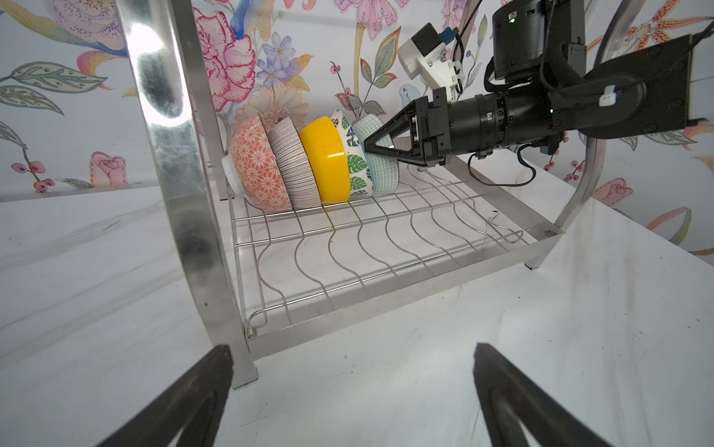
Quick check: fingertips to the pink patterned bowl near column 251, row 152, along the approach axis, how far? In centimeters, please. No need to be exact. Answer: 20
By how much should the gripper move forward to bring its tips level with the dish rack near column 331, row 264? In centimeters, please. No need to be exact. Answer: 19
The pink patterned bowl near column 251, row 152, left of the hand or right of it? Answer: left
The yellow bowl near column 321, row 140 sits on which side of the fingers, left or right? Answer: left
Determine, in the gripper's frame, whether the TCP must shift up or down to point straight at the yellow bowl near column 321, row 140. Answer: up
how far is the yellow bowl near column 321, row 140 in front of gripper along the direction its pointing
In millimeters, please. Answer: 237
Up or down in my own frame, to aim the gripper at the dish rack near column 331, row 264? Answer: down
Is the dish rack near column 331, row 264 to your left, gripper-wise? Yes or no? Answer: Yes.
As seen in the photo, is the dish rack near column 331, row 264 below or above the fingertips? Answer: Above.
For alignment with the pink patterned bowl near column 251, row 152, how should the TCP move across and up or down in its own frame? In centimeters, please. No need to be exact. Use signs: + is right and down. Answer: (-11, -3)
